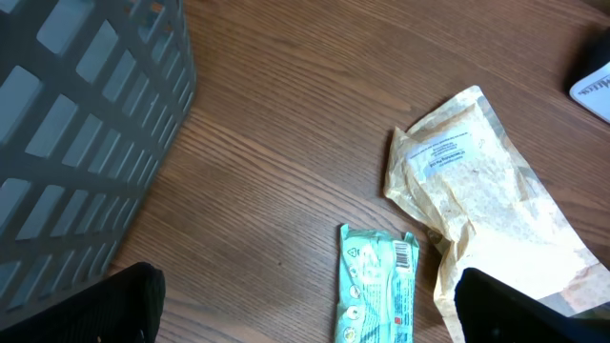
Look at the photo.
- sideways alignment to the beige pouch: Right by 147 millimetres.
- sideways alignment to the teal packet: Right by 68 millimetres.
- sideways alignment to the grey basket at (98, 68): Left by 95 millimetres.
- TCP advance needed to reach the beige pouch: 186 millimetres.
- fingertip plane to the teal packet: 155 millimetres.
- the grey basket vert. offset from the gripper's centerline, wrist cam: Up by 53 millimetres.
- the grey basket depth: 140 millimetres.
